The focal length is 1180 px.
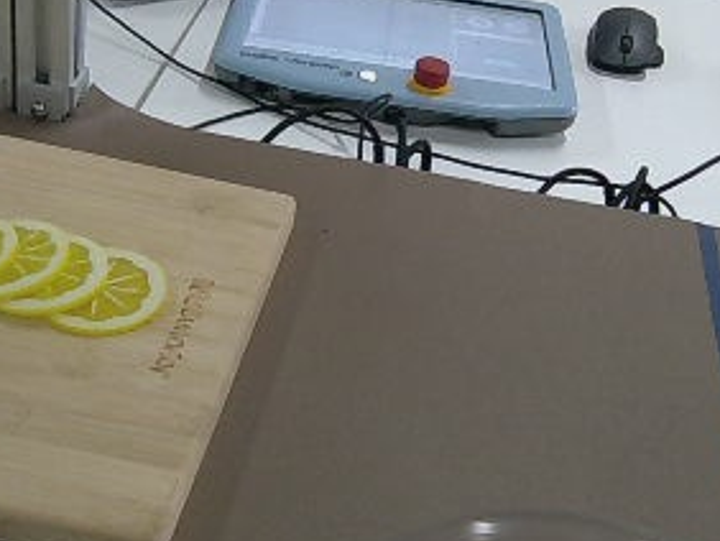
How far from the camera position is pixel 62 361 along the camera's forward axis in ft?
1.635

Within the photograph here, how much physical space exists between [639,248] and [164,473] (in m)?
0.318

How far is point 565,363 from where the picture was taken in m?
0.570

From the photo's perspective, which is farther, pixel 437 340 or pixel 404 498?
pixel 437 340

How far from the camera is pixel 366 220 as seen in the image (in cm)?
64.2

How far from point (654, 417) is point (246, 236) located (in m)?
0.215

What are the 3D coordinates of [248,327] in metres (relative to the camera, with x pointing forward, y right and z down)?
(0.541, -0.050, 0.026)

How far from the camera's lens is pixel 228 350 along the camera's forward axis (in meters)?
0.520

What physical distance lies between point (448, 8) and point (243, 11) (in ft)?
0.635

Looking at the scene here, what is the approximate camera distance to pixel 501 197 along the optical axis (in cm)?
68.0

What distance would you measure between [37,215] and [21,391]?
0.122 m

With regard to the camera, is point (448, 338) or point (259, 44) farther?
point (259, 44)

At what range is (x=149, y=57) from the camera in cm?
97.9

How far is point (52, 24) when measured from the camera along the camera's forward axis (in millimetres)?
634

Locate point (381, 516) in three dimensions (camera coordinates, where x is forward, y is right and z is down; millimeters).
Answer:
(477, 9, 97)

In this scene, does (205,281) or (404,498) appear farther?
(205,281)

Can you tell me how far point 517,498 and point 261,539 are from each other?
0.108m

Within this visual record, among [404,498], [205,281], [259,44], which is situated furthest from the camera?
[259,44]

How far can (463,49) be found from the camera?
1011 mm

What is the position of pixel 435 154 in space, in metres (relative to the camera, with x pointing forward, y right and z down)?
(0.892, 0.057, -0.088)

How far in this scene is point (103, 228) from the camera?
0.576 metres

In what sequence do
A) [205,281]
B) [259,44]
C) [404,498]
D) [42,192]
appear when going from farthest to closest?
[259,44]
[42,192]
[205,281]
[404,498]

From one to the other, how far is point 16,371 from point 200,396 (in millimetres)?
74
